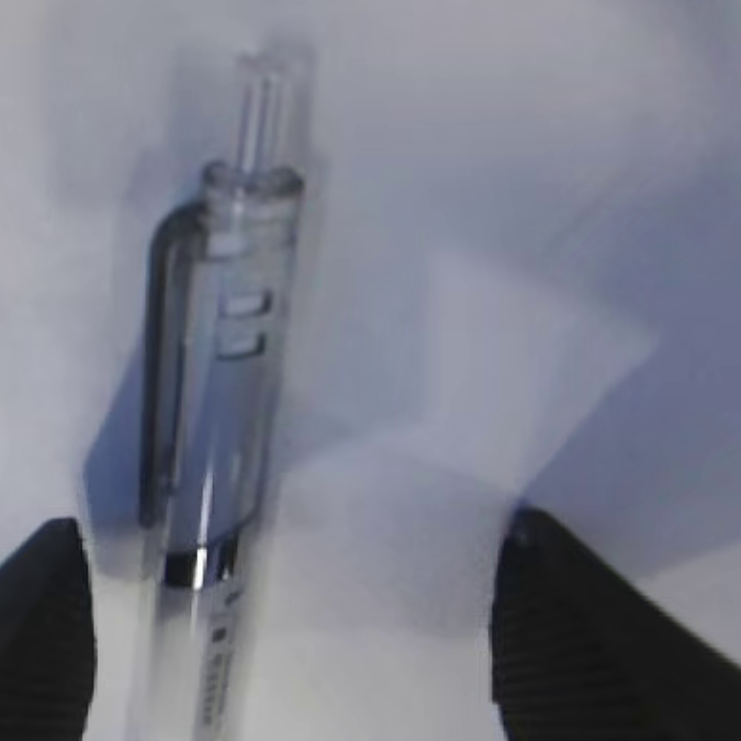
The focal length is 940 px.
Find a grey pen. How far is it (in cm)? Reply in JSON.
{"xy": [224, 247], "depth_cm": 9.8}
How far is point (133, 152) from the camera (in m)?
0.10
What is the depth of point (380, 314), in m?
0.11
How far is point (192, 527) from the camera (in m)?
0.11
